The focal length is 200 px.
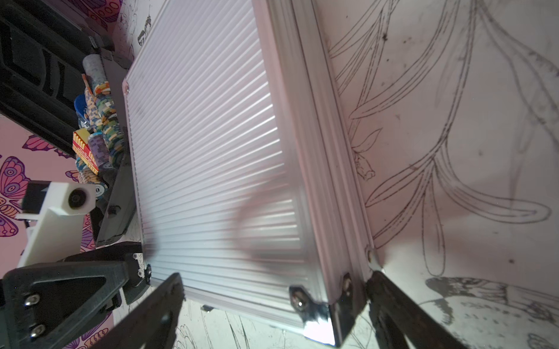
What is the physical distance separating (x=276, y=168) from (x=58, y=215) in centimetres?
24.5

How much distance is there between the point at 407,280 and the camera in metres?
0.115

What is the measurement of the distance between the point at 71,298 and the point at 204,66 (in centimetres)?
20.8

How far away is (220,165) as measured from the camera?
12.1 centimetres

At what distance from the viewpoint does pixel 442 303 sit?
10.6cm

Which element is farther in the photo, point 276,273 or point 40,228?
point 40,228

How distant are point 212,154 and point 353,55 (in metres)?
0.107

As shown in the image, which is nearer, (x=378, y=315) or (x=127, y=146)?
(x=378, y=315)

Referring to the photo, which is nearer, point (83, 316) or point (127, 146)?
point (83, 316)

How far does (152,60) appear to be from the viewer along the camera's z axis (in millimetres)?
169

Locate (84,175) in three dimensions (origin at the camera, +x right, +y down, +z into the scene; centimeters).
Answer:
(-41.8, 0.3, 41.5)

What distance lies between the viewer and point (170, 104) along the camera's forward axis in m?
0.154

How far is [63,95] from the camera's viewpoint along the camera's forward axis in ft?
1.434

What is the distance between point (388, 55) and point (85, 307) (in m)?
0.268

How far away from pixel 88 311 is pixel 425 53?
0.277 metres

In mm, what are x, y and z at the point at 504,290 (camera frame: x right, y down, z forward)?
(101, 49, 93)

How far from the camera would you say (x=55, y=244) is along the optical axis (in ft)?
0.635

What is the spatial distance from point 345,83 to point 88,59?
41.8 centimetres

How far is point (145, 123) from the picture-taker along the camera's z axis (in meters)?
0.190

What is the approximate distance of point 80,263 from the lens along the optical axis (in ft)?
0.519

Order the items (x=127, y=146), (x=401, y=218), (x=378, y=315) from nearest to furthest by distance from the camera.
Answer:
1. (x=378, y=315)
2. (x=401, y=218)
3. (x=127, y=146)

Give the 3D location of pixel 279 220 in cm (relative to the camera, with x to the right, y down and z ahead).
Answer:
(0.0, 2.0, 9.7)

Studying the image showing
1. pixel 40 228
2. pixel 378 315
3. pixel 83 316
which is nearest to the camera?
pixel 378 315
